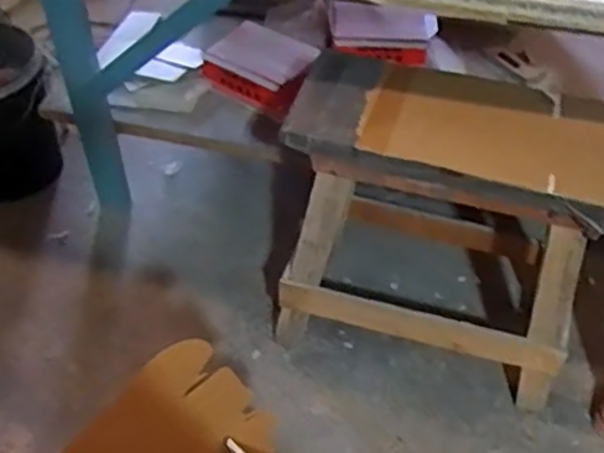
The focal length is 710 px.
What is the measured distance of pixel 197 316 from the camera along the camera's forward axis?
5.419 feet

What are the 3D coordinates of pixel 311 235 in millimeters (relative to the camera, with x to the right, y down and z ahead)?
(19, 18, 1403)

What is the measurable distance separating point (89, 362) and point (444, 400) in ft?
2.700

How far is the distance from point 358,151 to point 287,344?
24.96 inches

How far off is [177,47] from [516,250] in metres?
1.009

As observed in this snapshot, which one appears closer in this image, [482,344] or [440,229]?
[482,344]

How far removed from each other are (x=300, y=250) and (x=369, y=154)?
0.353m

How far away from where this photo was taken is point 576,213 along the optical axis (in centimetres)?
117.6

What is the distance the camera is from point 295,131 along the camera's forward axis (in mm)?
1221

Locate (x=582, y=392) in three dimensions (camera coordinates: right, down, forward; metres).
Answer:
(0.626, 0.372, 1.570)

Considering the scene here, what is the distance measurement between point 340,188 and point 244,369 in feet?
1.800

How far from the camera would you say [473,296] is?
1.792 metres

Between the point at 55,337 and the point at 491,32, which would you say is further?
the point at 491,32

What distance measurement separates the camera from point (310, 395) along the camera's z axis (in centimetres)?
156.9

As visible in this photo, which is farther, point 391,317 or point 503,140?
point 391,317

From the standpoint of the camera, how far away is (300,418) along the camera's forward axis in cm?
153.4

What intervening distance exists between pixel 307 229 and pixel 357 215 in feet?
1.186

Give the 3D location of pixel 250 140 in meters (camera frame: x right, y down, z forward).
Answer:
(-0.129, -0.217, 1.782)

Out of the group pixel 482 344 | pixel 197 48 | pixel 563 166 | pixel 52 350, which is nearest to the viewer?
pixel 563 166

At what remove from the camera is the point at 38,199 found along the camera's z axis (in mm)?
2099

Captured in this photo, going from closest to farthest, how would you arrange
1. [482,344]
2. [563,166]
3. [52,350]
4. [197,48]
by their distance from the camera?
[563,166] < [482,344] < [52,350] < [197,48]

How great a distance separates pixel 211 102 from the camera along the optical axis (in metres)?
1.787

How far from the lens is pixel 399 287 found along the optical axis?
181.2cm
